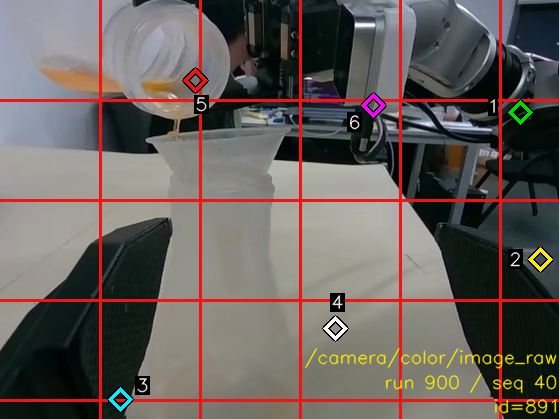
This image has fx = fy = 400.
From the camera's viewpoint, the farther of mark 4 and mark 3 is mark 4.
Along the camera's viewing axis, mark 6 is 0.187 metres out.
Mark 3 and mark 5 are 0.153 metres apart.
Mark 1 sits 0.307 metres from the camera.
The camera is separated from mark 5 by 0.187 metres.
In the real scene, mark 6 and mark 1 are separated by 0.191 metres, point to point.
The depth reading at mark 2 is 0.071 metres.
